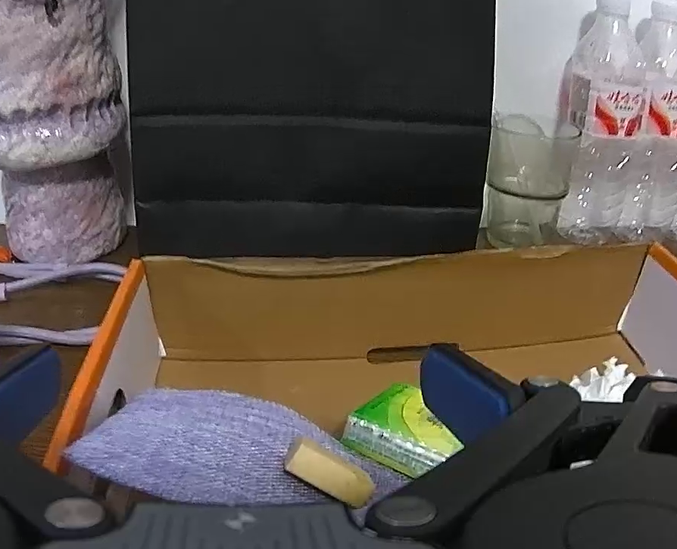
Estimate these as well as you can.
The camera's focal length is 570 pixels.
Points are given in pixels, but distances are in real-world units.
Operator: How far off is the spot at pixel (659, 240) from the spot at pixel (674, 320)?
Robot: 9.5 in.
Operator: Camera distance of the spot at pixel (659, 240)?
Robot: 20.3 in.
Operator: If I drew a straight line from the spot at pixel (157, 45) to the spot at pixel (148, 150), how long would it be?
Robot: 3.0 in.
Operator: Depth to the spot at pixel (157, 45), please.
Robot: 13.8 in.
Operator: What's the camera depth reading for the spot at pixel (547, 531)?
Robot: 2.3 in.
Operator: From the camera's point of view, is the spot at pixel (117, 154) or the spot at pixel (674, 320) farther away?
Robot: The spot at pixel (117, 154).
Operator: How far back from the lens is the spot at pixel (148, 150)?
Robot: 15.0 in.
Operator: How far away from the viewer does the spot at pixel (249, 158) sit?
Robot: 15.4 in.
